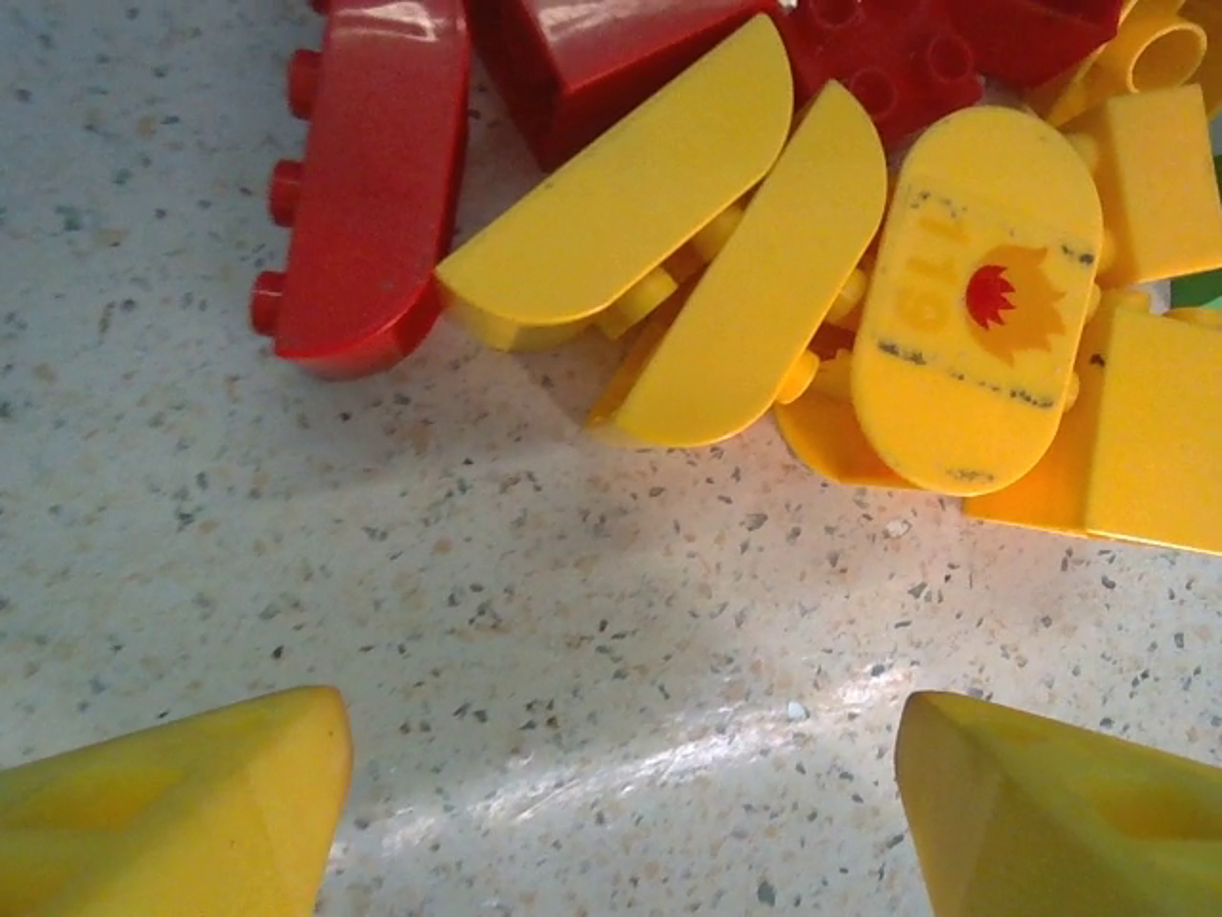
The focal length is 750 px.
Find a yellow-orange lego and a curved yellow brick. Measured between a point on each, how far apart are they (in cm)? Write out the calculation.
Yellow-orange lego: at (592, 249), depth ≈ 10.6 cm
Curved yellow brick: at (982, 295), depth ≈ 11.7 cm
Gap in the image plane ≈ 6.2 cm
Depth gap = 11.7 - 10.6 = 1.1 cm
Distance = √(gap in the image plane² + depth gap²) = √(6.2² + 1.1²) = 6.3 cm
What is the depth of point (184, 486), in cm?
12.4
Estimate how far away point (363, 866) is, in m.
0.130
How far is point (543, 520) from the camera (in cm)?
13.6
